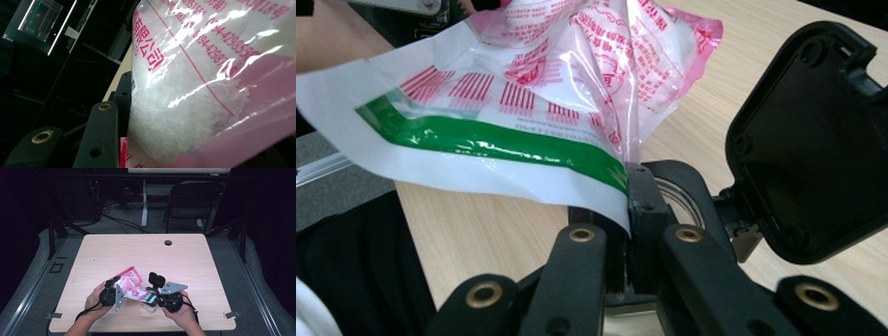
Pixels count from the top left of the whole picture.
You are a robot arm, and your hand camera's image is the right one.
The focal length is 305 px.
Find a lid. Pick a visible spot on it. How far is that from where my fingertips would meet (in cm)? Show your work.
Where the fingertips would meet: at (615, 185), depth ≈ 11.2 cm
Lid: at (806, 147), depth ≈ 11.6 cm
Forward = object depth − fingertip depth = 11.6 − 11.2 = 0.4 cm
Right of the fingertips ≈ 7.4 cm
Down from the fingertips ≈ -1.4 cm
Total distance = √(forward² + right² + down²) = √(0.4² + 7.4² + (-1.4)²) = 7.5 cm
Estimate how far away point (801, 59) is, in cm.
11.5
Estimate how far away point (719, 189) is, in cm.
25.5
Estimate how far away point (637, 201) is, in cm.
8.1
